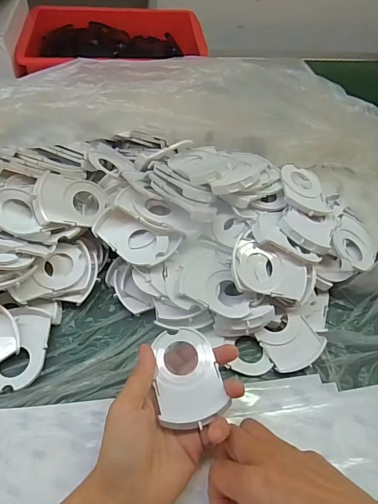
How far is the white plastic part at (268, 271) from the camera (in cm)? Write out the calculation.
Edges: (232, 256), (312, 290)
Physical span ≈ 8.7 cm
Span in pixels = sqrt((312 - 232)^2 + (290 - 256)^2) = 87 px
Focal length ≈ 380 px
Distance = focal length * physical span / span in pixels = 380 * 8.7 / 87 = 38.0 cm
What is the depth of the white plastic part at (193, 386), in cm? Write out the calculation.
Edges: (188, 327), (188, 430)
Physical span ≈ 8.6 cm
Span in pixels = 430 - 327 = 103 px
Distance = focal length * physical span / span in pixels = 380 * 8.6 / 103 = 31.7 cm
